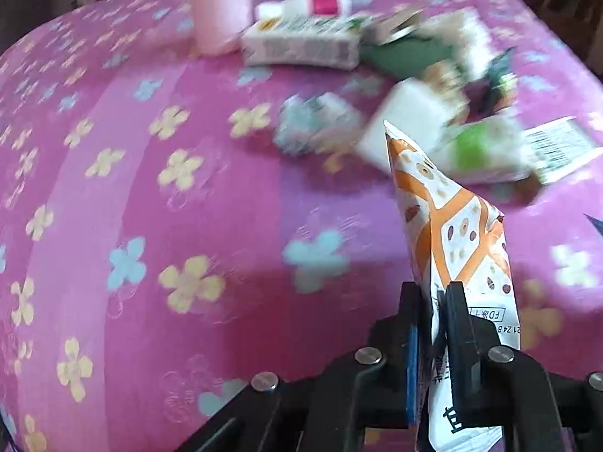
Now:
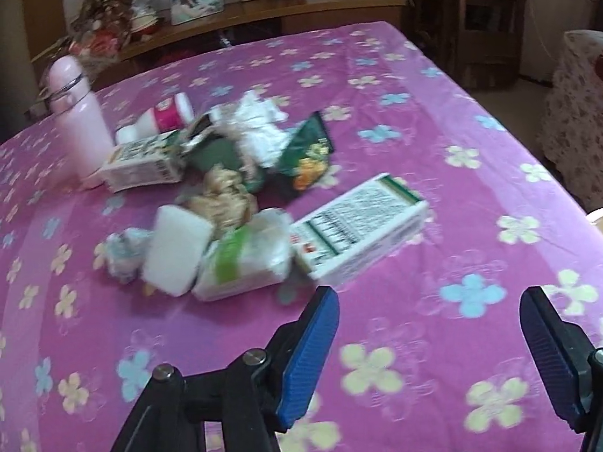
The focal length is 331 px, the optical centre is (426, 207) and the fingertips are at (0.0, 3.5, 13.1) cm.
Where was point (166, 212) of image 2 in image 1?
[410, 86]
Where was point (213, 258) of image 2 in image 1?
[446, 146]
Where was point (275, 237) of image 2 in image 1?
[519, 139]
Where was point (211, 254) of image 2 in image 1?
[441, 141]
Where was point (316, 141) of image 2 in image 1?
[510, 72]
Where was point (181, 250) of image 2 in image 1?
[420, 129]
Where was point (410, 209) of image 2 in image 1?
[596, 151]
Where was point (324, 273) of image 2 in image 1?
[554, 180]
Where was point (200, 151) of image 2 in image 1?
[393, 46]
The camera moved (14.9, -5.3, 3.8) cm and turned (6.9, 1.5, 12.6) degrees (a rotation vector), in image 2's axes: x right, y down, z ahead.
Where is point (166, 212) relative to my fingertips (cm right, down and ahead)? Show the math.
In image 1: (410, 86)
Lens distortion: too large to triangulate
Estimated depth ~ 17.5 cm
Right of the camera ~ -17.8 cm
Down from the camera ~ 0.3 cm
From the fingertips = (right, down, depth) - fingertips = (-17.8, 0.3, 17.5) - (0.0, 3.5, 13.1) = (-17.8, -3.2, 4.4) cm
Between the fingers? no
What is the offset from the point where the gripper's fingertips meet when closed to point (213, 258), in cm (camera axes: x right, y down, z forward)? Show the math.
In image 1: (446, 146)
Lens distortion: too large to triangulate
Estimated depth ~ 19.2 cm
Right of the camera ~ -14.7 cm
Down from the camera ~ 3.5 cm
From the fingertips = (right, down, depth) - fingertips = (-14.7, 3.5, 19.2) - (0.0, 3.5, 13.1) = (-14.7, 0.0, 6.1) cm
Between the fingers? no
